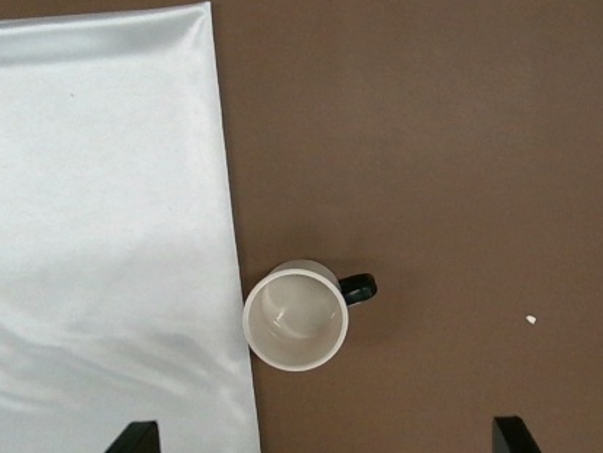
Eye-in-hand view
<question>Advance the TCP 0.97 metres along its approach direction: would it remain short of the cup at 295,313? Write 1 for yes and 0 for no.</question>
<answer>0</answer>
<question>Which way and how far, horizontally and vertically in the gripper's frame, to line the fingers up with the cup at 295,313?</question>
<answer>Move the gripper 0.058 metres to the left and 0.084 metres down.</answer>
